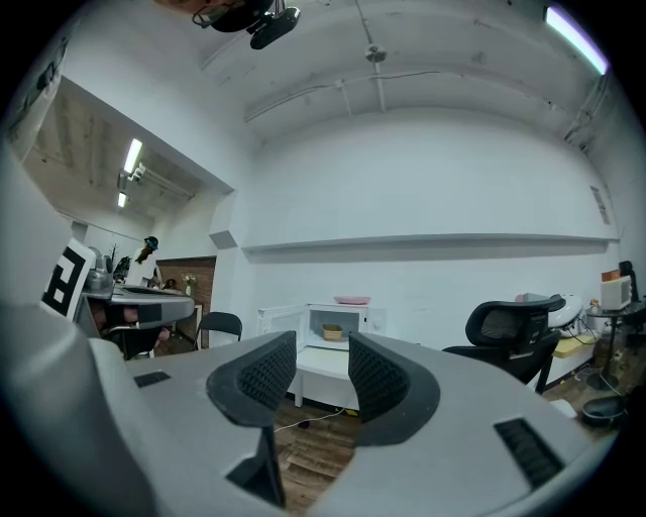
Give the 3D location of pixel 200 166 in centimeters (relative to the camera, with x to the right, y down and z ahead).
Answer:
(-123.8, -91.5, 116.9)

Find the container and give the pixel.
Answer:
(332, 330)

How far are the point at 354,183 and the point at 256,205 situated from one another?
109.0cm

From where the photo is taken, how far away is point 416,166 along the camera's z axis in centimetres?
105.0

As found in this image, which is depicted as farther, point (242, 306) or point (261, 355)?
point (242, 306)

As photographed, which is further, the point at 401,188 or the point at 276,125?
the point at 276,125

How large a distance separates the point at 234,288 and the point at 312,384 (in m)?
1.191

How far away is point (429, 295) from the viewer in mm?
979

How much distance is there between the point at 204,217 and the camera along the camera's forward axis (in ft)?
7.089

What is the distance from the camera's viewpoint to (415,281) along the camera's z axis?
40.95 inches

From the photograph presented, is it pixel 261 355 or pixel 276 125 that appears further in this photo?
pixel 276 125

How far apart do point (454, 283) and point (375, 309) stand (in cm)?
75.4

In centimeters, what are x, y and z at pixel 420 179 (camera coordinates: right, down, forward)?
(79.0, -61.4, 101.7)

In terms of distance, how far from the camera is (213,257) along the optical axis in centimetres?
188.6

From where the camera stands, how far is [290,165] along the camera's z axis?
1.566 meters

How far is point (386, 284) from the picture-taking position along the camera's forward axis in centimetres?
111.7

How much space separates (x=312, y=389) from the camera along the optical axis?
1068 mm

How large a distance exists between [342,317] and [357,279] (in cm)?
33.3
